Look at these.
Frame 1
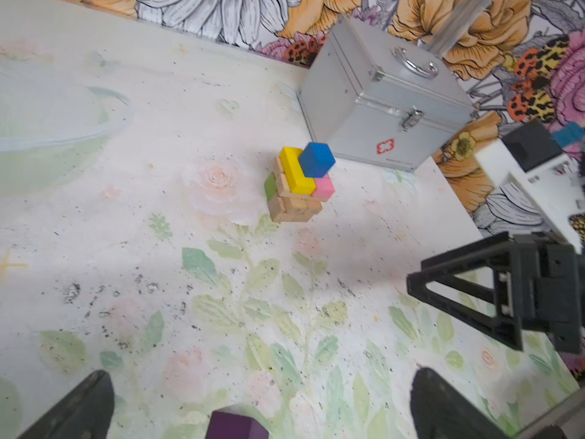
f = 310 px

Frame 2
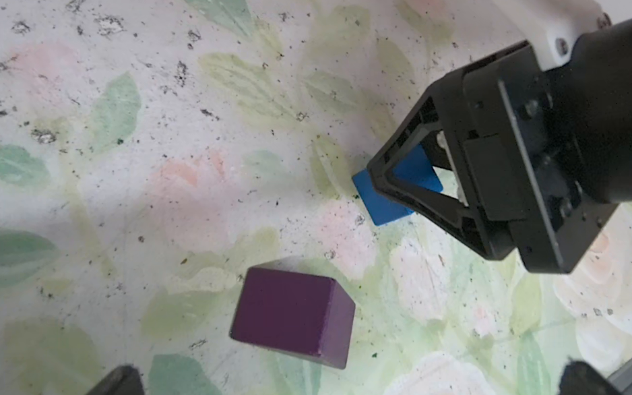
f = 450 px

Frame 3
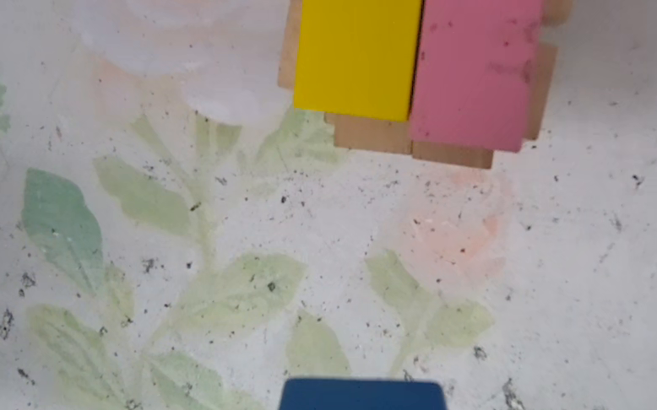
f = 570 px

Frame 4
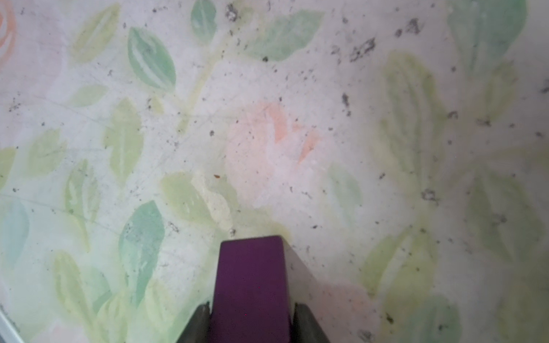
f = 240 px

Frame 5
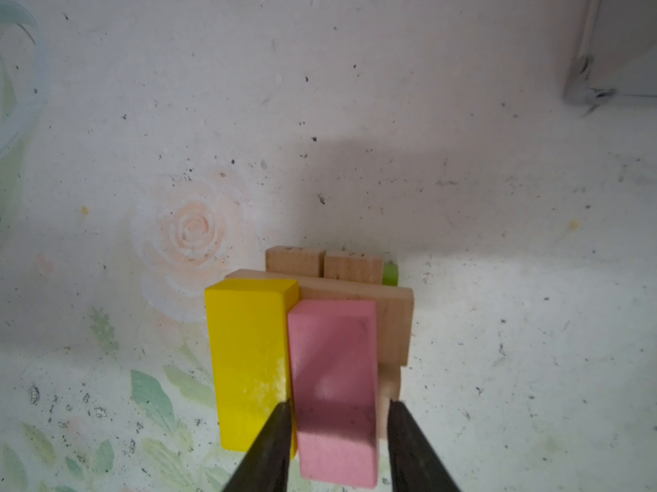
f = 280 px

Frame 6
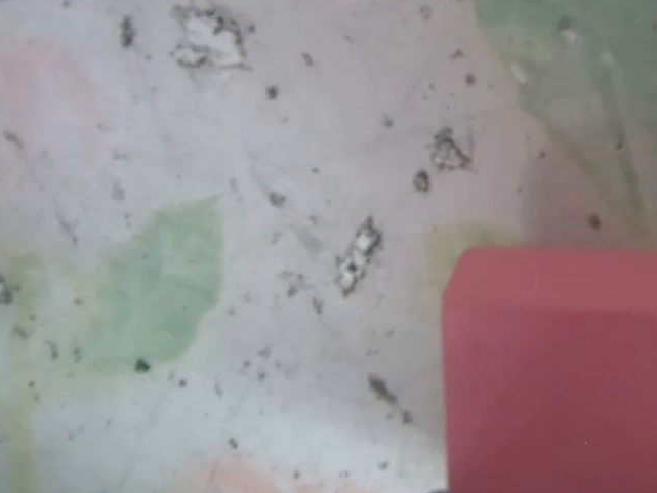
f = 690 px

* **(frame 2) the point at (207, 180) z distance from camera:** 0.216 m
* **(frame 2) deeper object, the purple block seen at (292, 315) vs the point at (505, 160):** the purple block seen at (292, 315)
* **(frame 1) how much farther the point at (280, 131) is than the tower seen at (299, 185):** 0.165 m
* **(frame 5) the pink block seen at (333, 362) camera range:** 0.088 m
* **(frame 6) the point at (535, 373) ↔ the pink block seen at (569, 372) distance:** 0.004 m
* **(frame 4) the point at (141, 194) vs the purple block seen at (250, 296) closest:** the purple block seen at (250, 296)
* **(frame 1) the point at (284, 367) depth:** 0.333 m
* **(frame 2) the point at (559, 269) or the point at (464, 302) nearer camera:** the point at (559, 269)
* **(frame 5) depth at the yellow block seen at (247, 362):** 0.096 m
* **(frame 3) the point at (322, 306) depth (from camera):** 0.229 m
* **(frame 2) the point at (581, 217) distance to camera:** 0.146 m
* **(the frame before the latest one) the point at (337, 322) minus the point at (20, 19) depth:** -0.107 m
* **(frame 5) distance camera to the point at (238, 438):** 0.102 m
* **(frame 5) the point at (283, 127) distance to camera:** 0.159 m
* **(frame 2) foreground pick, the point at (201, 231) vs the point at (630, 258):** the point at (201, 231)
